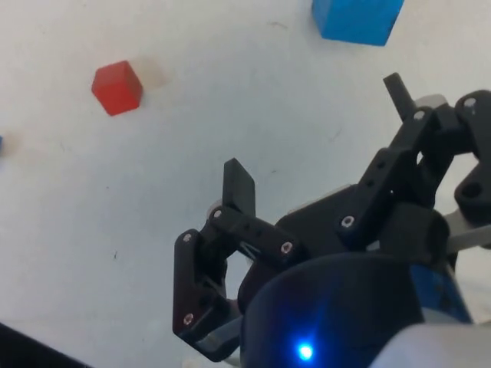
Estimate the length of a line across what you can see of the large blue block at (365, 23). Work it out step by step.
True size ~ 5.5 cm
Edges: (315, 23), (394, 23)
Apparent size = 394 - 315 = 79 px
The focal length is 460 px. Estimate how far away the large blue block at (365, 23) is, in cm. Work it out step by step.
Depth = focal length * true size / apparent size = 460 * 5.5 / 79 = 32.0 cm
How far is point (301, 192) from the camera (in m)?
0.511
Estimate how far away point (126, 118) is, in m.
0.427
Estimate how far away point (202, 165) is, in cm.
47.4
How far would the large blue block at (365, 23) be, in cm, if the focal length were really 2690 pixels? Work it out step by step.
Depth = focal length * true size / apparent size = 2690 * 5.5 / 79 = 187.3 cm
